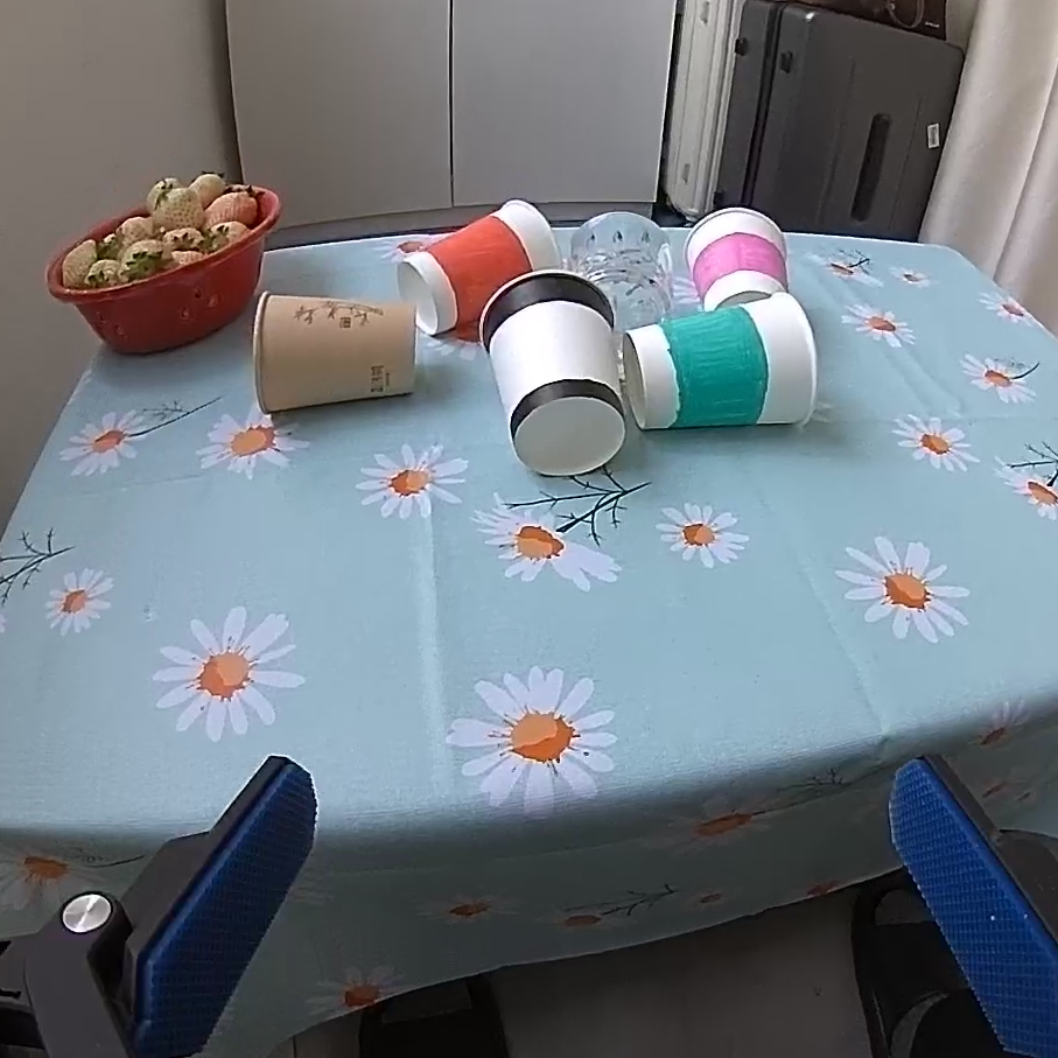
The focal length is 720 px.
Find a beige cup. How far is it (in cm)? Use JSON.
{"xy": [315, 349], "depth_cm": 34.6}
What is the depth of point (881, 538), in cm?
34.7
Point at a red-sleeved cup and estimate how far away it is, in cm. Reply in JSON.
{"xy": [445, 280], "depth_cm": 41.0}
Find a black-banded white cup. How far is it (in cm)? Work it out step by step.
Location: (548, 333)
Opposite edges: (497, 382), (617, 361)
Span in pixels = sqrt((617 - 497)^2 + (382 - 361)^2) = 122 px
Physical span: about 6.0 cm
Depth = focal length * physical span / span in pixels = 720 * 6.0 / 122 = 35.4 cm
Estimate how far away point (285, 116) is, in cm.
127.6
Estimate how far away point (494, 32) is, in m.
1.250
